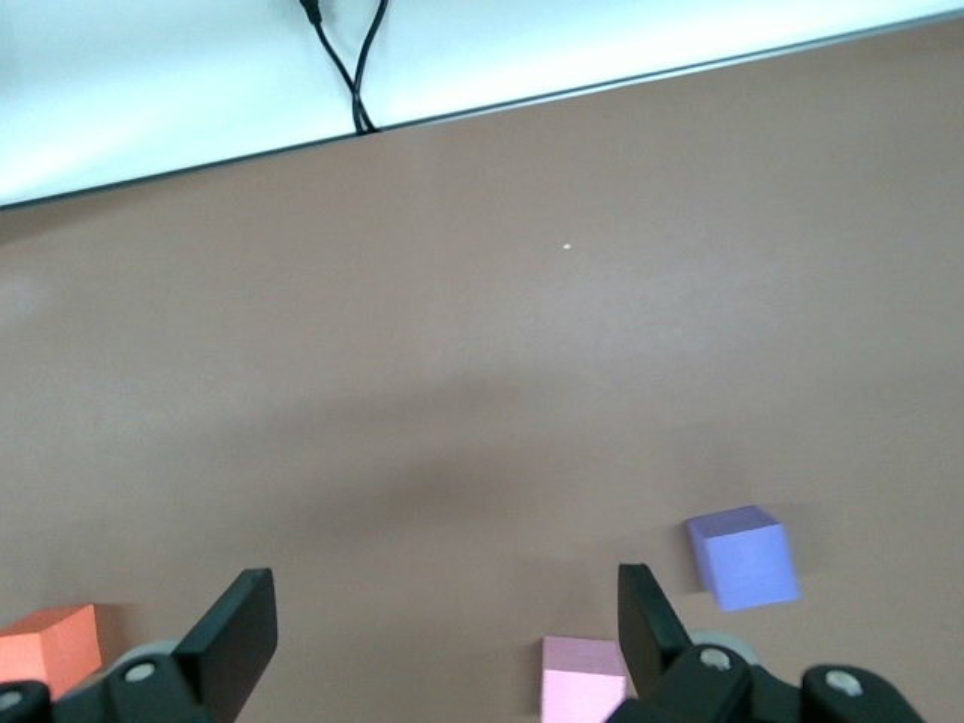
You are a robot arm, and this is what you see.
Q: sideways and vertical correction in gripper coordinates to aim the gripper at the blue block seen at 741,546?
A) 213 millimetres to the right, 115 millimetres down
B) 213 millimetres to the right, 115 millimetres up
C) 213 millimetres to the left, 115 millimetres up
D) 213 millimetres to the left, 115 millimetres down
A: A)
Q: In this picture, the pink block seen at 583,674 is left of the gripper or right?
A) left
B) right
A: B)
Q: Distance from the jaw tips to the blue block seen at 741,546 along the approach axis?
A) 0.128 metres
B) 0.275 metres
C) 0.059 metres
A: B)
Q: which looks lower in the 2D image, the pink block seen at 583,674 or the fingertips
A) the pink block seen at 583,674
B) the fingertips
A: A)
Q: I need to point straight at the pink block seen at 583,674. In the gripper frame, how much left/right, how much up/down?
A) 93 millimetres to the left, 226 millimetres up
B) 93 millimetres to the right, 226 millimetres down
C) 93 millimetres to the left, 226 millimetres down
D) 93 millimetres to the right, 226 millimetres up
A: B)
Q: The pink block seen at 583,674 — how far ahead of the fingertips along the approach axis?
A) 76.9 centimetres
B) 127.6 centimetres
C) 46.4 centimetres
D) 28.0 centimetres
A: D)
